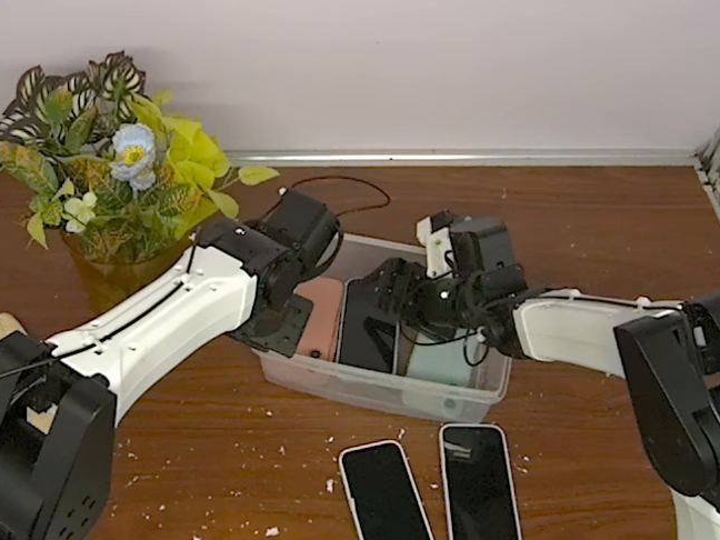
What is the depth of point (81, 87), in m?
0.972
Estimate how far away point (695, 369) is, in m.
0.617
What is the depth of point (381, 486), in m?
0.900
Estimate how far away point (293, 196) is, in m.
0.765
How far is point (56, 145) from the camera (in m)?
0.966
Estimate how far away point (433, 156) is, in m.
1.290
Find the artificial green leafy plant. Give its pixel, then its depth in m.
(116, 171), 0.870 m
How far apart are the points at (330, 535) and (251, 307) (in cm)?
35.3
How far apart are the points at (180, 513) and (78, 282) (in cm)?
31.1
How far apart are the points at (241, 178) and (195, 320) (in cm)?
33.4
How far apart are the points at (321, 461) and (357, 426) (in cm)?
6.3
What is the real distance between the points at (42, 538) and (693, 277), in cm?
92.5
